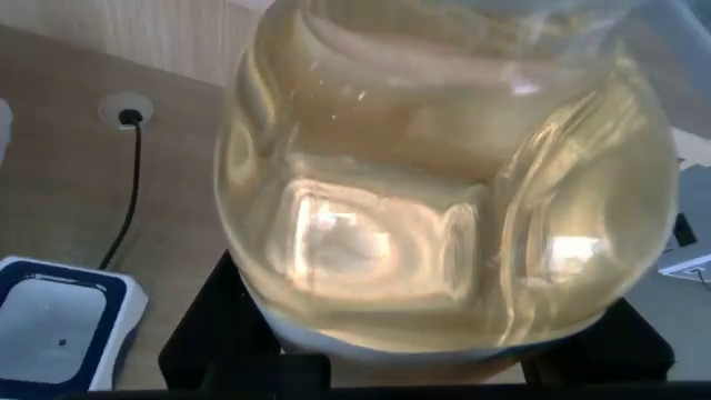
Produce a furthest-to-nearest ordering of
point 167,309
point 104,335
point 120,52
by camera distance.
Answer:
point 120,52, point 167,309, point 104,335

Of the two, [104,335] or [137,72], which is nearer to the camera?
[104,335]

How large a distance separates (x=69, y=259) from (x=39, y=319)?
9.2 centimetres

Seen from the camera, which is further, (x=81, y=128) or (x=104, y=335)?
(x=81, y=128)

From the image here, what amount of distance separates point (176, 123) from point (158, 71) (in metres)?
0.08

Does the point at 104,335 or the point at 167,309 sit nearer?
the point at 104,335

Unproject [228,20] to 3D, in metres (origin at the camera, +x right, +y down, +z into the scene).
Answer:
(-0.138, -0.192, 0.398)

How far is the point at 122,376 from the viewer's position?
0.31m

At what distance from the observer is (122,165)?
1.319 ft

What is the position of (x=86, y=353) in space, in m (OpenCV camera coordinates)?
(-0.196, 0.117, 0.262)

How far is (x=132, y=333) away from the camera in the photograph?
0.32 meters

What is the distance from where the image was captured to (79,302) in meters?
0.27

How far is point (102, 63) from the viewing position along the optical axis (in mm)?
452

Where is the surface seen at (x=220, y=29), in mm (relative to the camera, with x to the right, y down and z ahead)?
(-150, -187, 407)

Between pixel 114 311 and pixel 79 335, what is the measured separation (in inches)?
1.02

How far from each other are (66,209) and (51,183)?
0.110 feet

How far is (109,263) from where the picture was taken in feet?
1.15

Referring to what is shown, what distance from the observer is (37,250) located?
1.098ft

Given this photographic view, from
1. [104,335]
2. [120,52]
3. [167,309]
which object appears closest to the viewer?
[104,335]

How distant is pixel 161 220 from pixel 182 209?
2.4cm

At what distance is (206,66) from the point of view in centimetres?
44.6

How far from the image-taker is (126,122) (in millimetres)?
426

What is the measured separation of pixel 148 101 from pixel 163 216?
15.9cm
